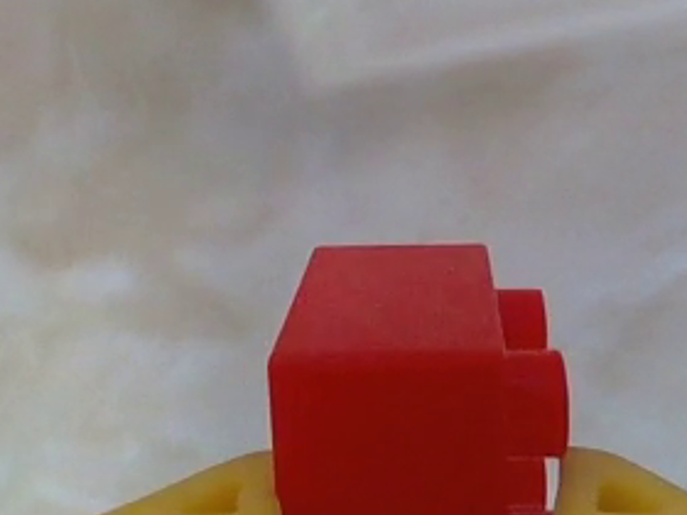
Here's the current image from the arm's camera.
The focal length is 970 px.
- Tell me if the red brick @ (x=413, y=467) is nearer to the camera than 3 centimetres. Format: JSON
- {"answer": false}
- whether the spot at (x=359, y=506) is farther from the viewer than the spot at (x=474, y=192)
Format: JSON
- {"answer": false}
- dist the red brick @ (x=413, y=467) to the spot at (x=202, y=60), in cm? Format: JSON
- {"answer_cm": 12.9}
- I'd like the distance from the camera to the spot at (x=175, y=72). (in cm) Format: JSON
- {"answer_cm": 19.2}
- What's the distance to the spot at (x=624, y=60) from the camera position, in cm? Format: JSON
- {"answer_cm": 17.9}
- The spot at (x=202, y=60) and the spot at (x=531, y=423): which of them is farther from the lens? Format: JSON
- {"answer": "spot at (x=202, y=60)"}
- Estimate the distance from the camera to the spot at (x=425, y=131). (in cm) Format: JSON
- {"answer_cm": 18.6}
